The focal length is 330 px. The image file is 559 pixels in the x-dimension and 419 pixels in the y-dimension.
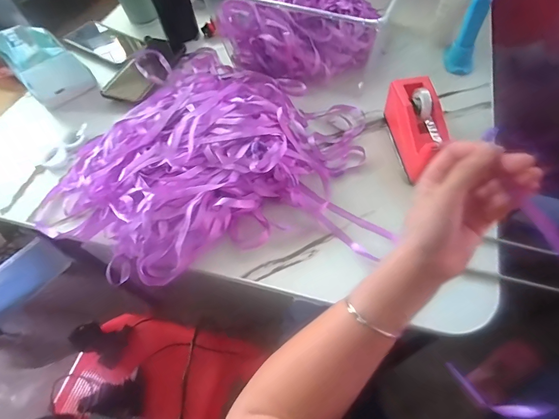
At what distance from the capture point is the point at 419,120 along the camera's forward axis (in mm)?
433

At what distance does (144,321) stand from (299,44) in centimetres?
55.8

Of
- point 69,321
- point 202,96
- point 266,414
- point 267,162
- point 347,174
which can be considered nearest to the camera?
point 266,414

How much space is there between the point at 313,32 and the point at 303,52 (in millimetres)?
36

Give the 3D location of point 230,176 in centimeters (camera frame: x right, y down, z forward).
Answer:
(-6.0, -4.2, 42.3)

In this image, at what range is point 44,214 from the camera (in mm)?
481

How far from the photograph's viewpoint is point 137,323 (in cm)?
63.2

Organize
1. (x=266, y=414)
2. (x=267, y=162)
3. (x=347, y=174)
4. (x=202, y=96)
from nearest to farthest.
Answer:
(x=266, y=414), (x=267, y=162), (x=347, y=174), (x=202, y=96)

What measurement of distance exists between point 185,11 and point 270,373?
0.630 metres

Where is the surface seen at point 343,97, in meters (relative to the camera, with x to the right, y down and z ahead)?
(0.114, -0.197, 0.569)

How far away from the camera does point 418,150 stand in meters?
0.420

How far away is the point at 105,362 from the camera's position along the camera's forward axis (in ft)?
1.951

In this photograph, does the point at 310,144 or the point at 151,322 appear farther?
the point at 151,322

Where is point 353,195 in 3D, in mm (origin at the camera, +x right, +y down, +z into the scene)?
(102, -19, 443)

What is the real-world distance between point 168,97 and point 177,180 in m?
0.169

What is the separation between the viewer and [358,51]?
1.762 feet

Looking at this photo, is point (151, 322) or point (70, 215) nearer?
point (70, 215)

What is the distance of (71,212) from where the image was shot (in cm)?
48.0

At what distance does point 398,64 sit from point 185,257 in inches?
19.61

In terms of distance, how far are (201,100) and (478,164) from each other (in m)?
0.398

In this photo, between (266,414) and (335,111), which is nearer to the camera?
(266,414)

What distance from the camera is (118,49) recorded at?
26.75 inches

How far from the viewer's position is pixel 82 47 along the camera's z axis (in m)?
0.654
